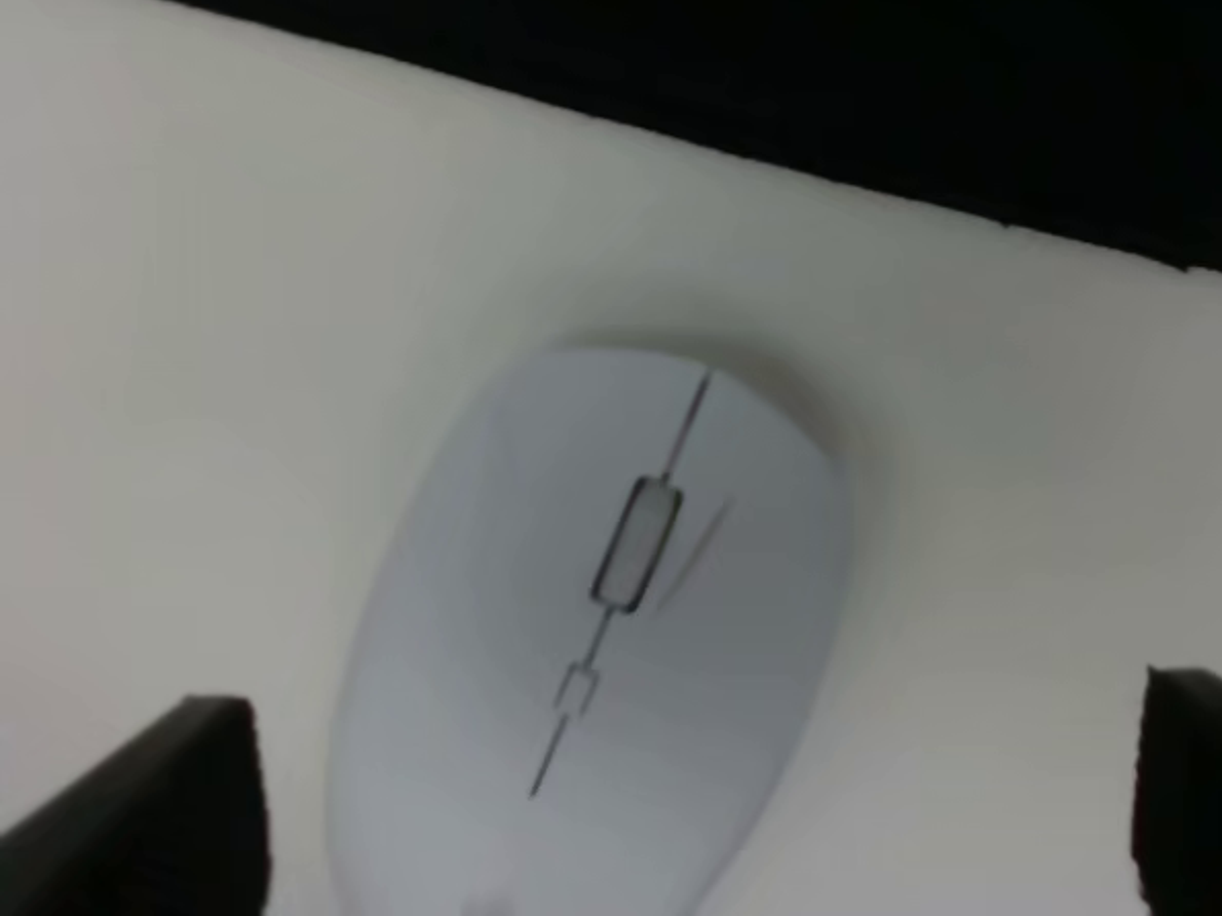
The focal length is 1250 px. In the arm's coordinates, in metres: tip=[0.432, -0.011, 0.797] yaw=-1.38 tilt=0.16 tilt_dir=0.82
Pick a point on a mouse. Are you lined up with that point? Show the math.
Mouse: at (596, 637)
Going straight down, the gripper lands at: (707, 505)
Gap right in the image ≈ -0.017 m
Gap up in the image ≈ -0.022 m
Image right, in the arm's axes = (cos(yaw), sin(yaw)) = (cos(-1.38), sin(-1.38)) = (0.190, -0.982)
Image up, in the arm's axes = (-sin(yaw), cos(yaw)) = (0.982, 0.190)
Move = gap right × image right + gap up × image up = -0.017 × (0.190, -0.982) + (-0.022) × (0.982, 0.190) = (-0.025, 0.013) m
Target = tip + move = (0.432, -0.011) + (-0.025, 0.013) = (0.407, 0.002) m
Distance to move = √((-0.025)² + 0.013²) = 0.028 m
Lined up (within 0.02 m)? 0.028 ≥ 0.02, so no
